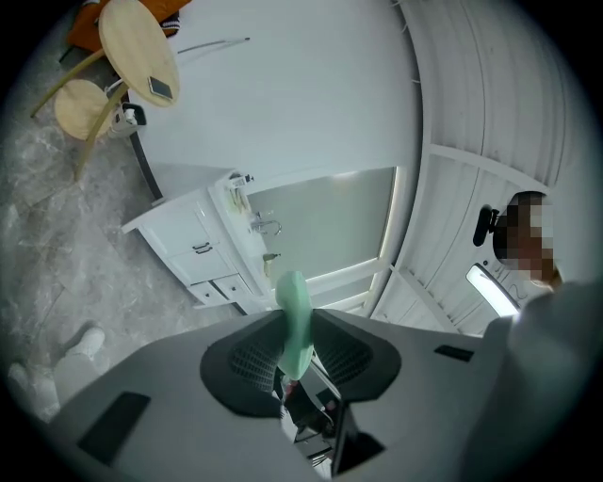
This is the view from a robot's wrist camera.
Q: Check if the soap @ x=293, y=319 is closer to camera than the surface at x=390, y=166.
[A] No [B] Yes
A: [B]
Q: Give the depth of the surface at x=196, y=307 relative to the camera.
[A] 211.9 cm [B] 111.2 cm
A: [B]
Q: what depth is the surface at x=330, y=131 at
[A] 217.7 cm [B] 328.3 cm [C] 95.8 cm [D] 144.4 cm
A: [C]
